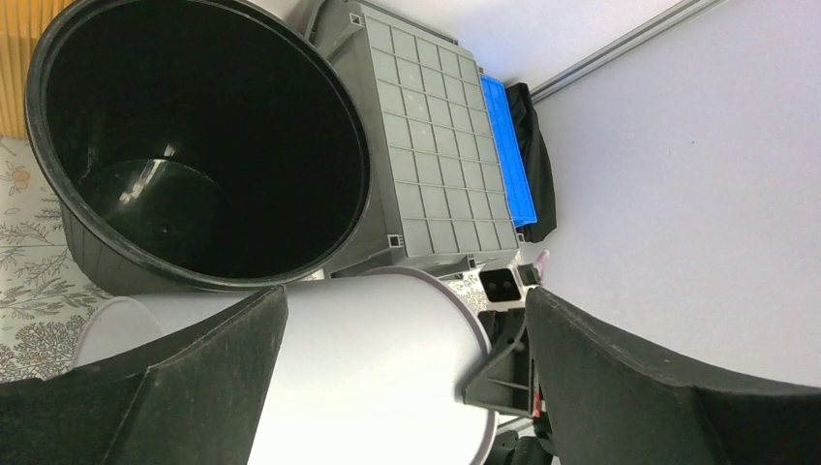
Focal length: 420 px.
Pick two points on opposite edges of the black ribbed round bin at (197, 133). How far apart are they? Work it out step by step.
Physical size: about 23.4 cm
Opposite edges: (33, 149), (365, 137)
Size in pixels = sqrt((365 - 33)^2 + (149 - 137)^2) = 332 px
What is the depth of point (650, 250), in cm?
85.3
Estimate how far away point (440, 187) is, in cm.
60.5
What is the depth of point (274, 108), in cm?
41.9
